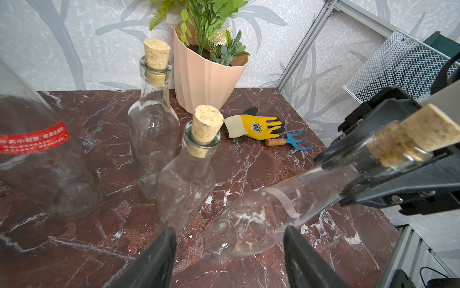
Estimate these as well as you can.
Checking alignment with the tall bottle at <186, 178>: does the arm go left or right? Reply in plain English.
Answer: I'm going with left.
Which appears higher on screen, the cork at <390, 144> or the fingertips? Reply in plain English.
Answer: In the picture, the cork at <390, 144> appears higher than the fingertips.
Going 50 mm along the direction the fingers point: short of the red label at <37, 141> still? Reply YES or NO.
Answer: YES.
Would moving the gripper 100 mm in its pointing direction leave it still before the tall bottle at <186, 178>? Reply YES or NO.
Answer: NO.
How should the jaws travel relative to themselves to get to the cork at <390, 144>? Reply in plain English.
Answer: Move 97 mm right, 44 mm up and 23 mm forward.
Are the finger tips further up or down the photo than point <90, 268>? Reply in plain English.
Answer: In the photo, the finger tips appear further up.
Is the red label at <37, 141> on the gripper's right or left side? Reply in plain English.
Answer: The red label at <37, 141>? left.
